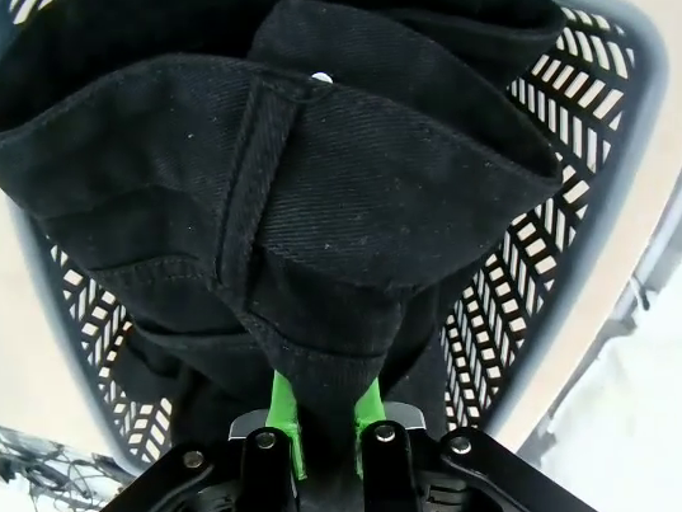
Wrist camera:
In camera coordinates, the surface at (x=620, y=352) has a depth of 1.49 m.
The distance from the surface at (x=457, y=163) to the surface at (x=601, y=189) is 0.08 m.
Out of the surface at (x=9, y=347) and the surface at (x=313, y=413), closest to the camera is the surface at (x=313, y=413).
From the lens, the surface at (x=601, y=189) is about 0.14 m away.
